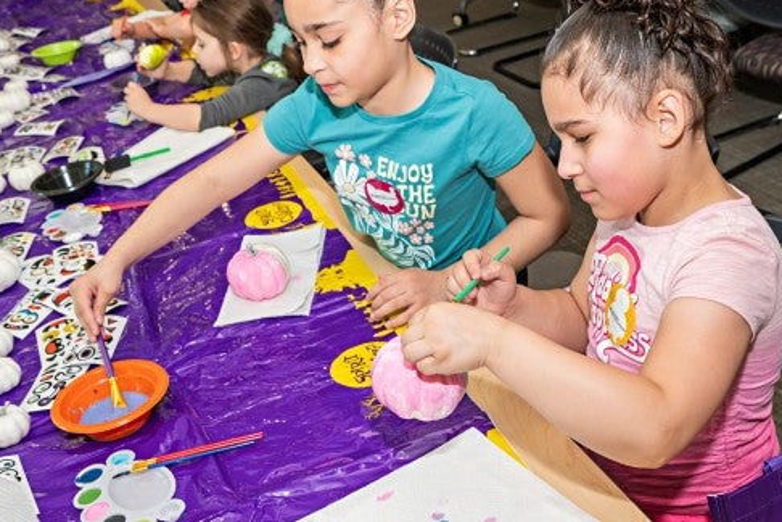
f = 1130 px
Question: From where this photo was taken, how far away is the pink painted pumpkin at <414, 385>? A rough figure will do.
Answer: 1.1 m

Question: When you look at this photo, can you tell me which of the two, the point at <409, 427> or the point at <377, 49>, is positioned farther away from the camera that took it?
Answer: the point at <377, 49>

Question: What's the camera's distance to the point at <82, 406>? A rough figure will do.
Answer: 1.2 m

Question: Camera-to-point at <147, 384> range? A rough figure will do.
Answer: 1.2 m

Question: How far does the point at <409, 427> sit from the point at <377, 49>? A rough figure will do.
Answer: 0.4 m

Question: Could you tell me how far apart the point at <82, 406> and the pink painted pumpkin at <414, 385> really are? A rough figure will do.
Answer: 0.4 m

